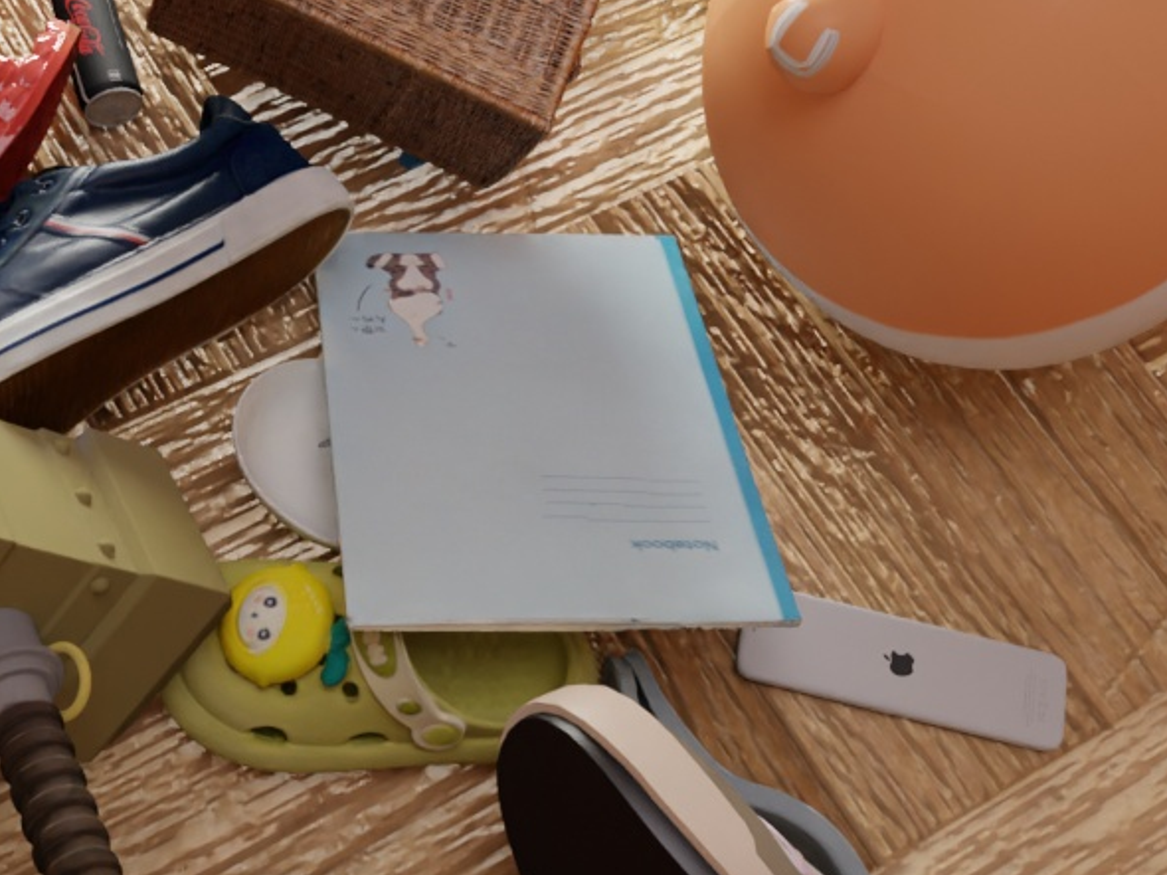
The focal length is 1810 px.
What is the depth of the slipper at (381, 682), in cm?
74.9
